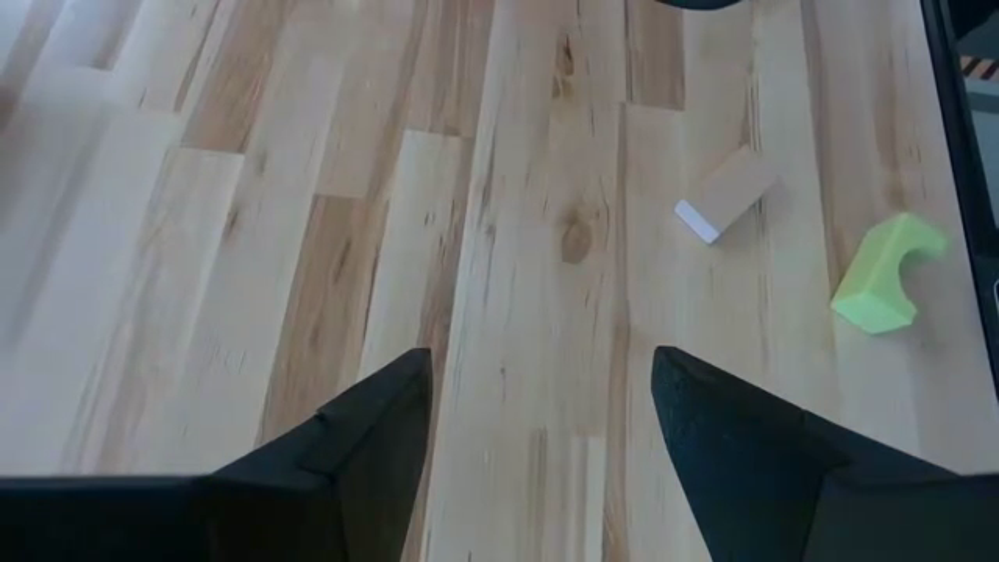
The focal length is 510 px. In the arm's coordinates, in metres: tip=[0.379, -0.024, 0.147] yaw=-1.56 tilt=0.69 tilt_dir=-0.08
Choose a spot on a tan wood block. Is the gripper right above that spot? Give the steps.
Tan wood block: at (726, 197)
Where the gripper would land: (499, 426)
Gap right in the picture ≈ 0.134 m
Gap up in the picture ≈ 0.130 m
Picture right, in the arm's axes = (cos(yaw), sin(yaw)) = (cos(-1.56), sin(-1.56)) = (0.011, -1.000)
Picture up, in the arm's axes = (-sin(yaw), cos(yaw)) = (1.000, 0.011)
Move = gap right × picture right + gap up × picture up = 0.134 × (0.011, -1.000) + 0.130 × (1.000, 0.011) = (0.131, -0.133) m
New position = tip + move = (0.379, -0.024) + (0.131, -0.133) = (0.510, -0.157) m
Distance to move = √(0.131² + (-0.133)²) = 0.187 m
Lined up (within 0.02 m)? 0.187 ≥ 0.02, so no
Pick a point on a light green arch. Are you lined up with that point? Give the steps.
Light green arch: at (887, 273)
Where the gripper would land: (499, 426)
Gap right in the picture ≈ 0.212 m
Gap up in the picture ≈ 0.079 m
Picture right, in the arm's axes = (cos(yaw), sin(yaw)) = (cos(-1.56), sin(-1.56)) = (0.011, -1.000)
Picture up, in the arm's axes = (-sin(yaw), cos(yaw)) = (1.000, 0.011)
Move = gap right × picture right + gap up × picture up = 0.212 × (0.011, -1.000) + 0.079 × (1.000, 0.011) = (0.081, -0.211) m
New position = tip + move = (0.379, -0.024) + (0.081, -0.211) = (0.460, -0.235) m
Distance to move = √(0.081² + (-0.211)²) = 0.226 m
Lined up (within 0.02 m)? 0.226 ≥ 0.02, so no
